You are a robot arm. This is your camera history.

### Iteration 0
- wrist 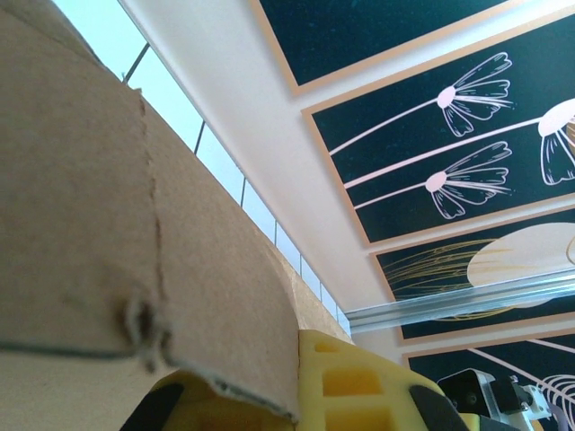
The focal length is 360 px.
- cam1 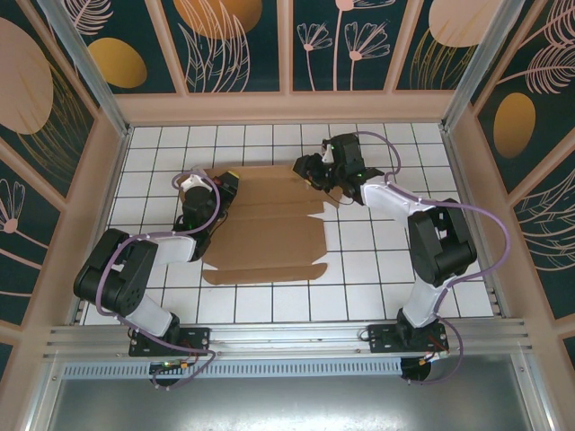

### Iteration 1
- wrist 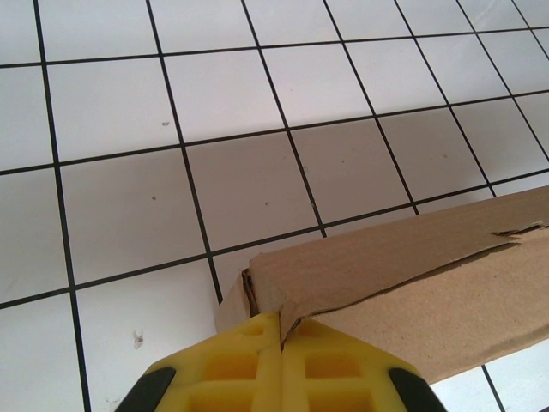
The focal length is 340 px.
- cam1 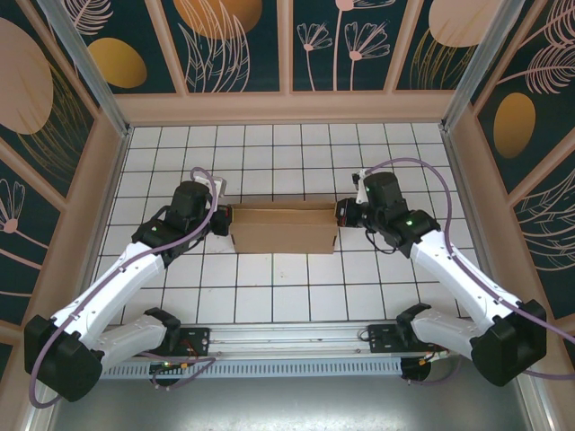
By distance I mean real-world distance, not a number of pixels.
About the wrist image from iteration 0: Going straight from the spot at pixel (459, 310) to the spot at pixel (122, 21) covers 82.2 cm.
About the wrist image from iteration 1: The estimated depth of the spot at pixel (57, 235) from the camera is 25.0 cm.
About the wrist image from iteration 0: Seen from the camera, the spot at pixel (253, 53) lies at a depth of 40.2 cm.
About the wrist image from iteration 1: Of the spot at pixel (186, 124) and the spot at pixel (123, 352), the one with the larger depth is the spot at pixel (186, 124).
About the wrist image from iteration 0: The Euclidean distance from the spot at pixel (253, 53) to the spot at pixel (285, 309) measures 38.1 cm.
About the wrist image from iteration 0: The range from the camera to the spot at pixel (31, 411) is 17.0 cm.
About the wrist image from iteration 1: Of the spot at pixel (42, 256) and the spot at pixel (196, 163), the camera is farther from the spot at pixel (196, 163).
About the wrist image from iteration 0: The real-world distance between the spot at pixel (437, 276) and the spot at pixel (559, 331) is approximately 25.3 cm.
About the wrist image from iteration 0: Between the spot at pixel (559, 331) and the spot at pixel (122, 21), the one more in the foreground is the spot at pixel (122, 21).
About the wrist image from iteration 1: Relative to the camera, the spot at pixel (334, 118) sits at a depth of 34.2 cm.
